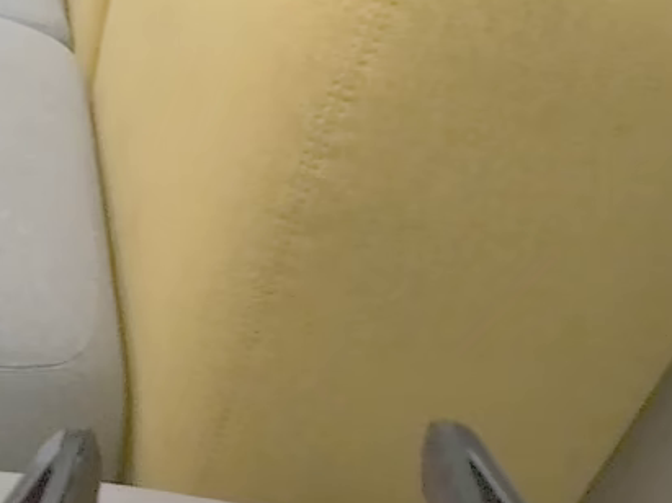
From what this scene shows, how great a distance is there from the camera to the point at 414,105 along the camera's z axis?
40.7 centimetres

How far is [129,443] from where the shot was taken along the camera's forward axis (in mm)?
535

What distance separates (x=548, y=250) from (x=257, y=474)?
20.5 cm

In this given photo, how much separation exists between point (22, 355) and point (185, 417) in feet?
0.361

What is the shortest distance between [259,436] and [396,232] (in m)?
0.142

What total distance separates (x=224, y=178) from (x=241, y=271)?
0.060 m

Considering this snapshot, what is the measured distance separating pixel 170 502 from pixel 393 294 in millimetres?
159

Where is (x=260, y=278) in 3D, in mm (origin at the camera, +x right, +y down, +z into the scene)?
(-41, 15, 439)

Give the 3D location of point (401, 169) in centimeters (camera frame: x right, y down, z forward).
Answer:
(3.1, -3.9, 41.3)

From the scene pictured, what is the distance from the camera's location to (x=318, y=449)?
1.517 ft

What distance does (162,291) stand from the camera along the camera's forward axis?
53.8 cm

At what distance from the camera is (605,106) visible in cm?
42.8

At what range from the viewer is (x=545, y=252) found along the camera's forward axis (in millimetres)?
447

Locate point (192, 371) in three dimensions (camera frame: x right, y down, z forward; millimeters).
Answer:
(-87, 72, 478)

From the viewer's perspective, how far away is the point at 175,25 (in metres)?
0.734

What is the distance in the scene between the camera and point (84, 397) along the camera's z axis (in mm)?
503

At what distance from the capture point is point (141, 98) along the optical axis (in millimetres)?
819
